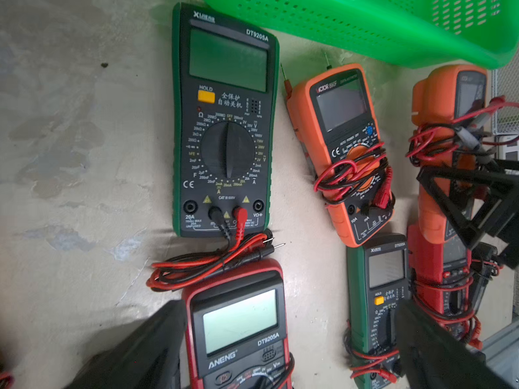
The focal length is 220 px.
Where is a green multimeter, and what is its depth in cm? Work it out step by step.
Location: (226, 54)
Edge pixels: (175, 120), (273, 120)
Size in pixels = 273 − 175 = 98 px
Physical size ≈ 7.6 cm
Distance from the camera = focal length × physical size ÷ size in pixels = 220 × 7.6 ÷ 98 = 17.1 cm
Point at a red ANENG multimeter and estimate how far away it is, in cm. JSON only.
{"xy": [237, 343], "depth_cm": 18.1}
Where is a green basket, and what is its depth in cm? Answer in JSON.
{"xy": [412, 30], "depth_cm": 17.6}
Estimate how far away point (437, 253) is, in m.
0.28
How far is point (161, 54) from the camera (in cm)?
17.6
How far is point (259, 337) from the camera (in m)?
0.19
